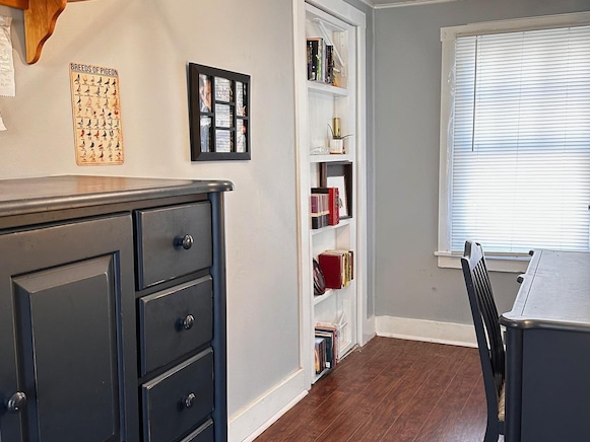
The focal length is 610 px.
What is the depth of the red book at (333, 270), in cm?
382.0
